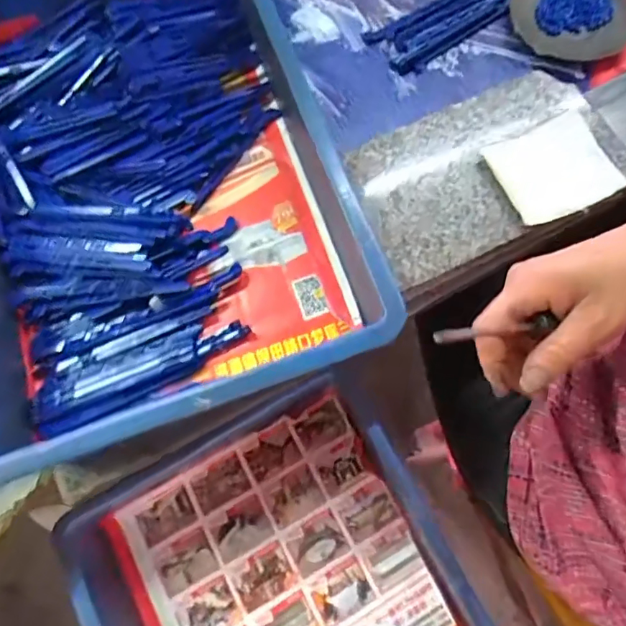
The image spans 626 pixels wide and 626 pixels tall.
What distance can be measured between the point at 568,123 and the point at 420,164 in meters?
0.132

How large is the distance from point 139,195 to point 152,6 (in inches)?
8.68

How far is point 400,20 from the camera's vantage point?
0.493 m

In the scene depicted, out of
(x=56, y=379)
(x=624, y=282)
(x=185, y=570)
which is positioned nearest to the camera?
(x=624, y=282)

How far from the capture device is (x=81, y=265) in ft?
1.296

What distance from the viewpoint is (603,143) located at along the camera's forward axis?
41.0 cm

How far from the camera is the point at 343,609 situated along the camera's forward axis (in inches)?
19.61

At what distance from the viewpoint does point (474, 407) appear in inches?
21.98

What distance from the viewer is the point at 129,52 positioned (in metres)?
0.458

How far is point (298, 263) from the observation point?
41.6 centimetres

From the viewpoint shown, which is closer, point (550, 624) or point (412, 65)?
point (412, 65)

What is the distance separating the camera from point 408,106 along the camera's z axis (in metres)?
0.462

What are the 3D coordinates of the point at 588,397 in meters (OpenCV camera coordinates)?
(0.208, 0.063, 0.381)

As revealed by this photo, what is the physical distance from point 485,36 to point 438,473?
0.772 metres

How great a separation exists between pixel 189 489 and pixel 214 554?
0.215 ft

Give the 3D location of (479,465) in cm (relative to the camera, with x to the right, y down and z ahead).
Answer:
(17.9, 16.2, 54.8)

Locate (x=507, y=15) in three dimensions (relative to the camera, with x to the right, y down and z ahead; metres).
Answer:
(0.194, -0.298, 0.487)

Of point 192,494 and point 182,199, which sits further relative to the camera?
point 192,494

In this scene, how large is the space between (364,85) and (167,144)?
190 millimetres

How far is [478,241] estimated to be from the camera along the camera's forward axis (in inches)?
15.40

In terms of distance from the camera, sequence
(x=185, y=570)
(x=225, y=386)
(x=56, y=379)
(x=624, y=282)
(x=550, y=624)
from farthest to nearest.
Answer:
(x=550, y=624) > (x=185, y=570) > (x=56, y=379) > (x=225, y=386) > (x=624, y=282)

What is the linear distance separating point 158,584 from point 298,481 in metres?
0.162
